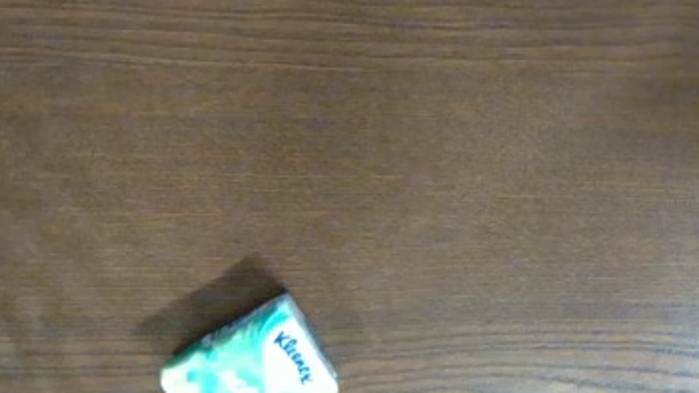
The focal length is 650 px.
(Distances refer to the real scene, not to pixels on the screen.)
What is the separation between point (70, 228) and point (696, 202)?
320 mm

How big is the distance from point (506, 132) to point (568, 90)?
0.120ft

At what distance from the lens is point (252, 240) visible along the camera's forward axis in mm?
330

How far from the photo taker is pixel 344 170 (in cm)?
32.9

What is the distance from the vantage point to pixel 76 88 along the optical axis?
12.66 inches

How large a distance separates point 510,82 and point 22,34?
244mm

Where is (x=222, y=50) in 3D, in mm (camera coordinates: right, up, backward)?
(-63, 72, -323)

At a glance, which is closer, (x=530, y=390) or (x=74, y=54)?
(x=74, y=54)

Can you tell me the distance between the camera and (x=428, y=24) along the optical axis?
0.325 metres

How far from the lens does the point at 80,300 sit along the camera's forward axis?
0.330 meters

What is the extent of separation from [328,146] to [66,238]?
0.143m

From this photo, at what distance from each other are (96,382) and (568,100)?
0.283m

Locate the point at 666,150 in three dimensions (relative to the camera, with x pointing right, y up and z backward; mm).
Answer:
(159, 23, -334)

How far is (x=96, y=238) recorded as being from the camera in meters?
0.328

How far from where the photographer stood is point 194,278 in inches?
13.02

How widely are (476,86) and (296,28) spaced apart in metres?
0.093

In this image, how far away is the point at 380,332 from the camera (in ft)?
1.103

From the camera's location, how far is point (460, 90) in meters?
0.328

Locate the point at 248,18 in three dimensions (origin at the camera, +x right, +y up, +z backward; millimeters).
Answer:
(-50, 87, -322)
